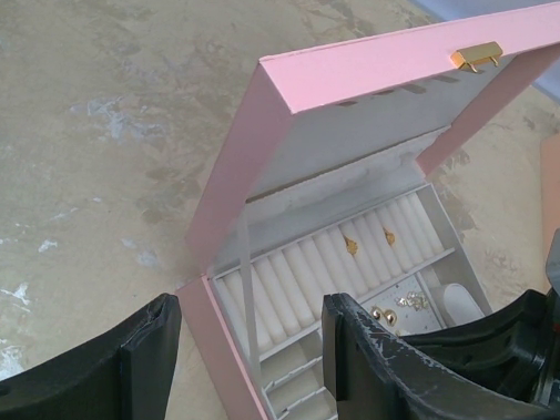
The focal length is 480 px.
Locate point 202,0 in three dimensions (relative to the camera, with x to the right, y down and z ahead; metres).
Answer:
(-0.078, -0.209, 0.481)

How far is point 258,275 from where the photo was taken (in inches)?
13.52

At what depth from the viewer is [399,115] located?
11.84 inches

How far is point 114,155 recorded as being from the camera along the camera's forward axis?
395 mm

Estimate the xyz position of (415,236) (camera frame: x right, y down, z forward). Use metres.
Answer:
(0.119, 0.023, 0.416)

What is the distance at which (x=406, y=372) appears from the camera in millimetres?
85

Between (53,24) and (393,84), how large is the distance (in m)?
0.333

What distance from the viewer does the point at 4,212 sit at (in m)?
0.347

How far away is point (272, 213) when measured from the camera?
0.313 meters

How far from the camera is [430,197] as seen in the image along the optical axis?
42.5cm

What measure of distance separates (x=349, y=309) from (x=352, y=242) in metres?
0.260

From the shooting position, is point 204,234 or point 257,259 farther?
point 257,259

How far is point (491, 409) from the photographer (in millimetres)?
61

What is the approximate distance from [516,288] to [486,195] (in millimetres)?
115

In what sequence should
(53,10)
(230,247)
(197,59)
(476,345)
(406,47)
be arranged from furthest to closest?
(197,59)
(53,10)
(230,247)
(476,345)
(406,47)

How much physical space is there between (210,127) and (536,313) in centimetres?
30.4

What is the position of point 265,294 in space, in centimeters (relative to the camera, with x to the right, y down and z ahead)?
(-1.0, 6.1, 34.1)

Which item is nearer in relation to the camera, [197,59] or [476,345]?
[476,345]

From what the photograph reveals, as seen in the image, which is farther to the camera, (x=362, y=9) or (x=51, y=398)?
(x=362, y=9)

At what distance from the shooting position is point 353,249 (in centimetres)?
38.3

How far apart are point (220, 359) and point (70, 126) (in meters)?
0.221

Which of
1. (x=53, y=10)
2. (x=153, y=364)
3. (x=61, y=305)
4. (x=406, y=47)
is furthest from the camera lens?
(x=53, y=10)

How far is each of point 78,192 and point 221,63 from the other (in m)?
0.189
